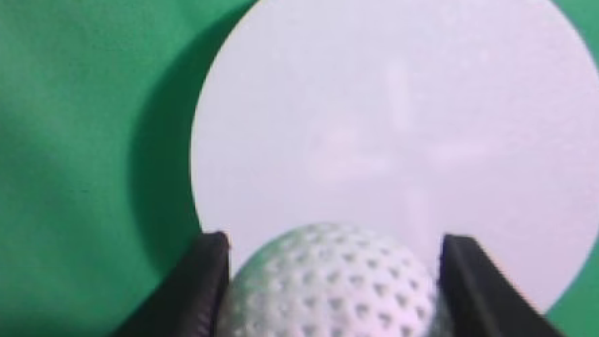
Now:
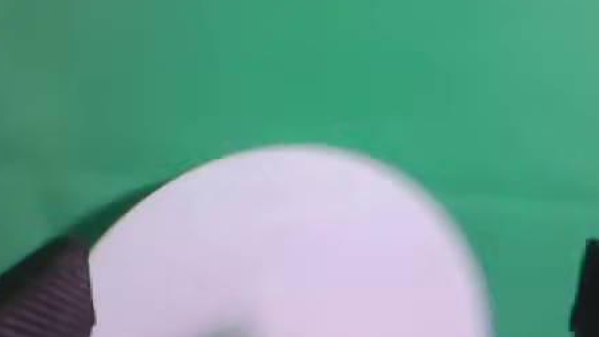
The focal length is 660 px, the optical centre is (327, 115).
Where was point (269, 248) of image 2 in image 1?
[370, 66]
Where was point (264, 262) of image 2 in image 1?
[366, 79]
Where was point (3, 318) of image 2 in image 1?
on the gripper
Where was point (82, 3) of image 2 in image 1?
out of view
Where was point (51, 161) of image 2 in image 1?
out of view
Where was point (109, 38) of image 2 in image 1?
out of view
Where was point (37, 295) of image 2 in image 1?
on the gripper
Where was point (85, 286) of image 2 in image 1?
on the gripper
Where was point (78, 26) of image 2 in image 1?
out of view
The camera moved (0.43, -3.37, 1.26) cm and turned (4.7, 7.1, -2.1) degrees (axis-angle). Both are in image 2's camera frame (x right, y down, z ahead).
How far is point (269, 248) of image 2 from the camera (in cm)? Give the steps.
Match in image 1: (370, 66)
Lens distortion: small
With the camera's turn undone = (370, 66) rotated by (-4.7, -7.1, 2.1) degrees = (289, 120)
Shift in y = 120 − 248 = -128 px
Pixels from centre = 120 − 115 = 5 px
Depth = (focal length × move down − pixels from centre × move ahead) / shift = (660 × (-3.37) − 5 × 1.26) / (-128) = (-2224.2 − 6.3) / (-128) = -2230.5 / (-128) = 17.4 cm
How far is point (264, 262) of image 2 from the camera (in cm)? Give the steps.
Match in image 1: (366, 79)
Lens distortion: small
With the camera's turn undone = (366, 79) rotated by (-4.7, -7.1, 2.1) degrees = (284, 133)
Shift in y = 133 − 262 = -129 px
Pixels from centre = 133 − 115 = 18 px
Depth = (focal length × move down − pixels from centre × move ahead) / shift = (660 × (-3.37) − 18 × 1.26) / (-129) = (-2224.2 − 22.68) / (-129) = -2246.88 / (-129) = 17.4 cm
